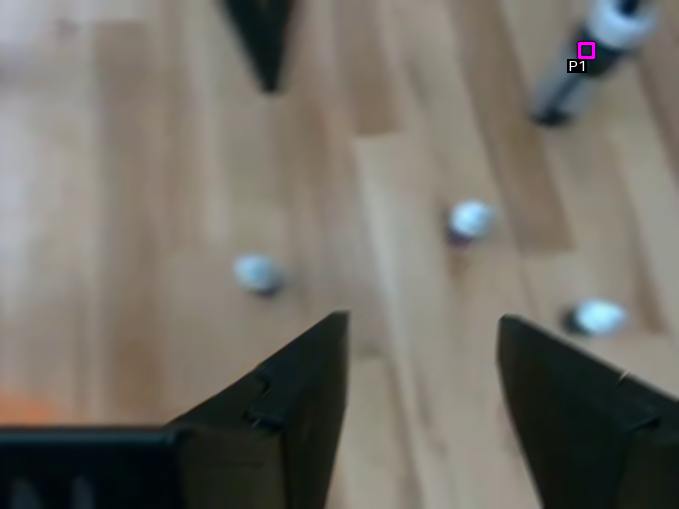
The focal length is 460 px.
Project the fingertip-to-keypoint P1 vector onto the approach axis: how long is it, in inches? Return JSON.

{"estimate_in": 7.3}

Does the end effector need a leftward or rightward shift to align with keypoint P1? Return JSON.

{"estimate": "right"}

